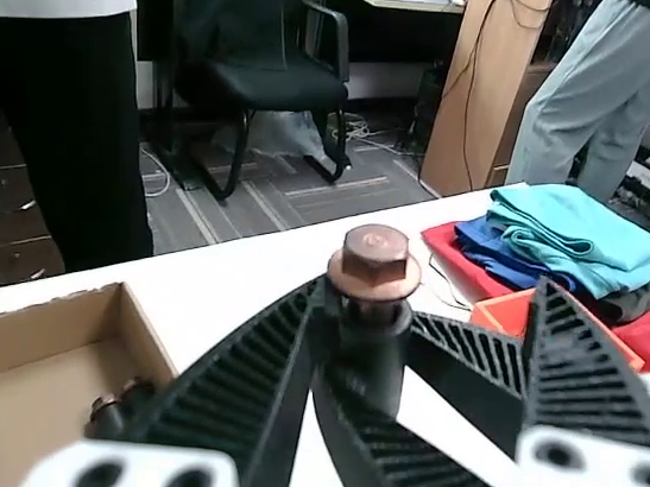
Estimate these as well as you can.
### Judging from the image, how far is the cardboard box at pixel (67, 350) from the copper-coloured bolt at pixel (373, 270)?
36.8 cm

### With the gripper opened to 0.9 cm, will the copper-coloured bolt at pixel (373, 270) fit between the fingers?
nope

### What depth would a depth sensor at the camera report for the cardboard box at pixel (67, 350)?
39.7 cm

